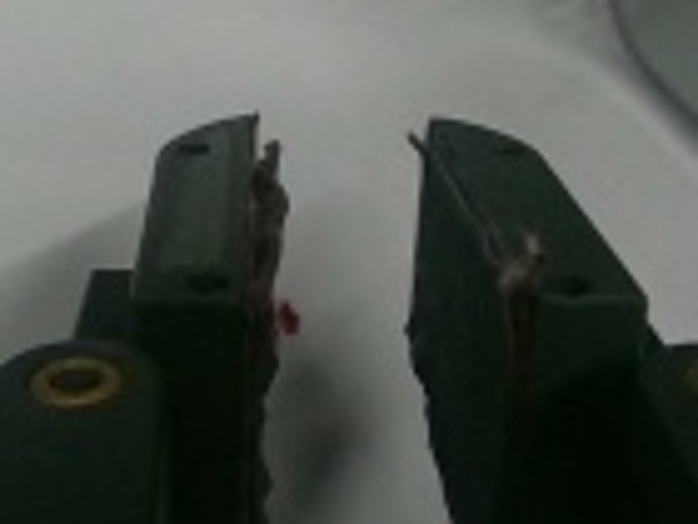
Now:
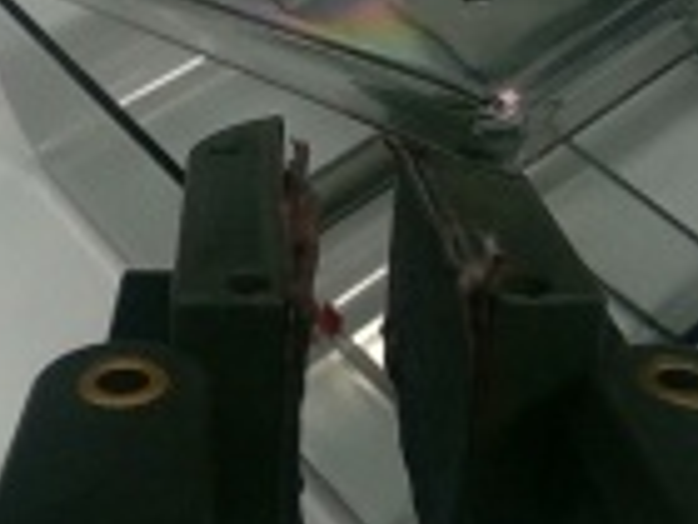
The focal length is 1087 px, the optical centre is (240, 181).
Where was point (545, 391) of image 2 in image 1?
on the gripper
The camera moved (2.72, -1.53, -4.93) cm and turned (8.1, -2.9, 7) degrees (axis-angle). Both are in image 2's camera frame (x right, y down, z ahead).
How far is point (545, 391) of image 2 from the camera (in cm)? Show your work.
Match in image 1: it moves with the camera, so can't triangulate
Estimated depth ≈ 7.7 cm
